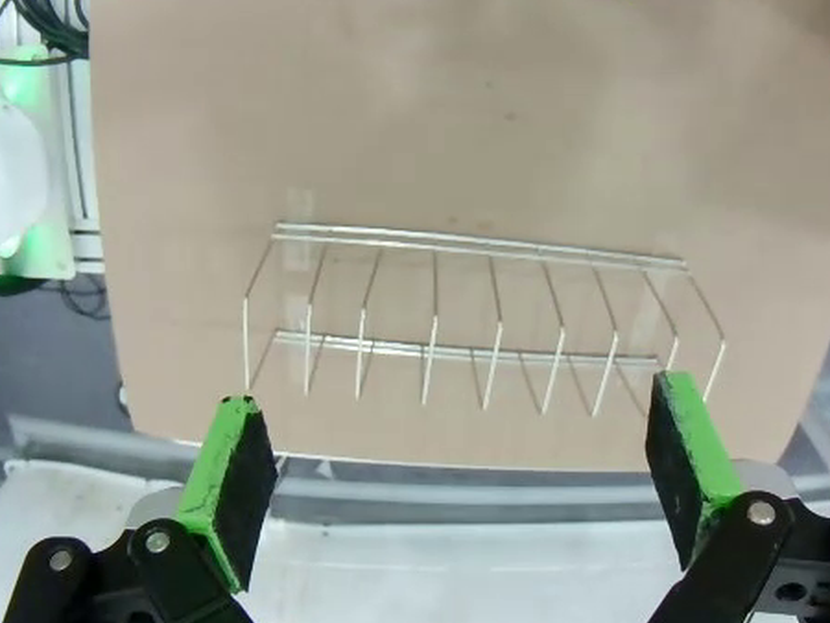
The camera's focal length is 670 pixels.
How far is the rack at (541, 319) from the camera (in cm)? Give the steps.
Physical span ≈ 38.0 cm
Edge pixels: (244, 305), (724, 340)
Span in the image = √((724 − 244)² + (340 − 305)²) = 481 px
Depth = focal length × physical span / span in the image = 670 × 38.0 / 481 = 52.9 cm
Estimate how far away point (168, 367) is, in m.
0.501
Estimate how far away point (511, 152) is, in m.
0.448
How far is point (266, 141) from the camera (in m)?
0.434
